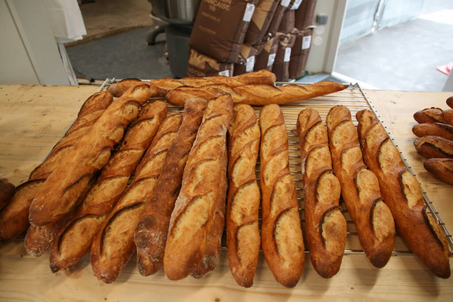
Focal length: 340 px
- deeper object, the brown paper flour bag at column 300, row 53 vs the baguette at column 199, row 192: The brown paper flour bag.
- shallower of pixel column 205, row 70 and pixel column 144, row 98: Pixel column 144, row 98.
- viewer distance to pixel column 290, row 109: 1.23 meters.
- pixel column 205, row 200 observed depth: 0.78 meters.
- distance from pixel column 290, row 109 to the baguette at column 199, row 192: 0.58 meters.
